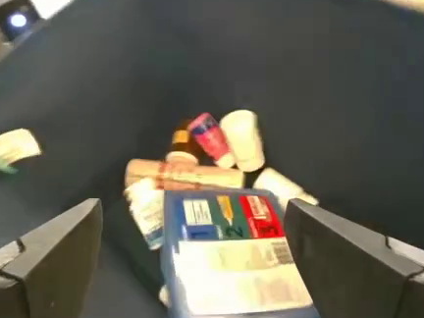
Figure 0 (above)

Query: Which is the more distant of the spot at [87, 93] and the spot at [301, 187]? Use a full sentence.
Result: Measured from the camera, the farther of the spot at [87, 93] and the spot at [301, 187] is the spot at [301, 187].
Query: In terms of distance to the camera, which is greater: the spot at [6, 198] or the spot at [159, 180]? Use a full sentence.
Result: Ranking the spot at [6, 198] and the spot at [159, 180] by depth, the farther comes out as the spot at [159, 180].
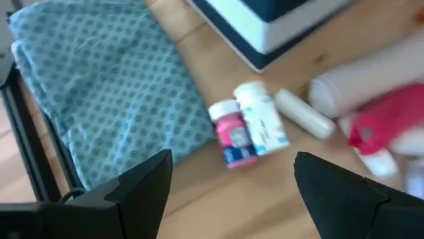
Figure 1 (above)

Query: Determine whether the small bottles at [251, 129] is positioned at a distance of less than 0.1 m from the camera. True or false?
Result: False.
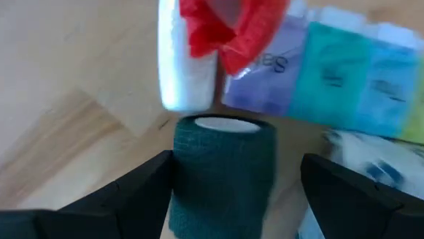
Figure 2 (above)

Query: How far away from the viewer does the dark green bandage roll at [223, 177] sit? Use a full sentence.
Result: Seen from the camera, the dark green bandage roll at [223, 177] lies at a depth of 0.094 m.
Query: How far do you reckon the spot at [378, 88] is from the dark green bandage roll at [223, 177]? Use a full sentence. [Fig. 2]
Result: The spot at [378, 88] and the dark green bandage roll at [223, 177] are 0.091 m apart.
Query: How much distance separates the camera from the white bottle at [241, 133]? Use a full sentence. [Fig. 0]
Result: The camera is separated from the white bottle at [241, 133] by 0.371 m.
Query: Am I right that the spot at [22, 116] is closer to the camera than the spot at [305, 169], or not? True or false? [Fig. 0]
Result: True.
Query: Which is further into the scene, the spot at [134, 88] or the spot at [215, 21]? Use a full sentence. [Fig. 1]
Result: Between the spot at [134, 88] and the spot at [215, 21], the object deeper in the scene is the spot at [134, 88].
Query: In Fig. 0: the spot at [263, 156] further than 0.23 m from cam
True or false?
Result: True.
